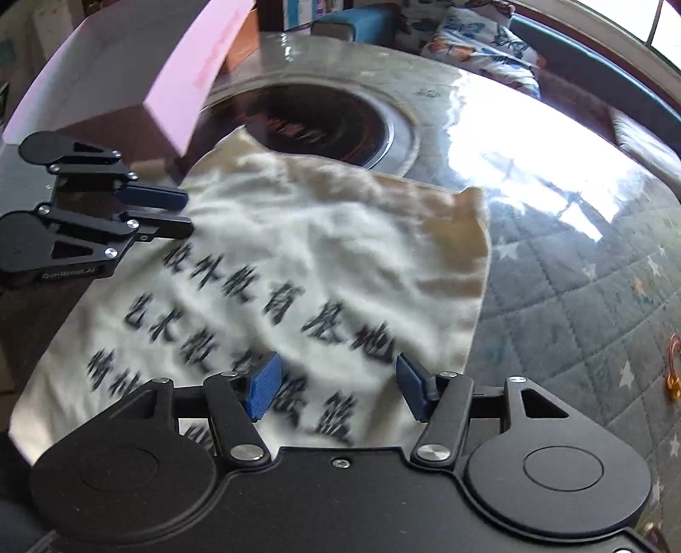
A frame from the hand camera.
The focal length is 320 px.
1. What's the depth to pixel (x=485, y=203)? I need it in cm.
approx. 21.9 cm
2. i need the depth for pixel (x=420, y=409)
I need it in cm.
approx. 9.5 cm
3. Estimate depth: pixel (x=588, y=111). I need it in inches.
approx. 47.2 in
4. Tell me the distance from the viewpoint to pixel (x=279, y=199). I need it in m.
approx. 0.212 m
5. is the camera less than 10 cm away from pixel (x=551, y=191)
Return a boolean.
false
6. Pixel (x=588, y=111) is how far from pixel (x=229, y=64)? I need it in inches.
approx. 75.6 in
